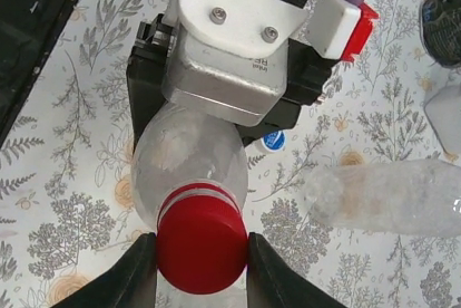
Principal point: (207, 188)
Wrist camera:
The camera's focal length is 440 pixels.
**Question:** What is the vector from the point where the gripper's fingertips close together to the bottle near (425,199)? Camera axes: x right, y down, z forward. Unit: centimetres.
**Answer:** (16.8, -1.1, 18.3)

